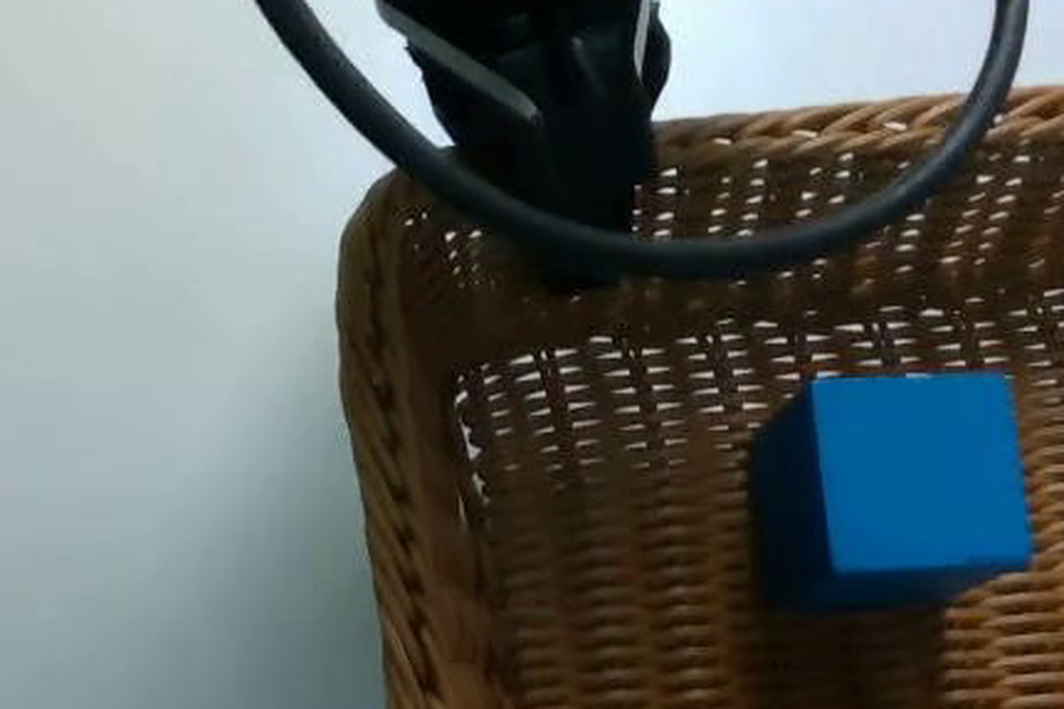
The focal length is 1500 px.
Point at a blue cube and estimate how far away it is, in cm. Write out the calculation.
Position in the image: (889, 492)
Edge pixels: (754, 504), (1024, 472)
Apparent span = sqrt((1024 - 754)^2 + (504 - 472)^2) = 272 px
Actual span: about 7.3 cm
Distance = focal length * actual span / apparent span = 1500 * 7.3 / 272 = 40.3 cm
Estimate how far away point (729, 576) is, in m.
0.44
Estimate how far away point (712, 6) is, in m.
0.51
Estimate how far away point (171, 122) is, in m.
0.48
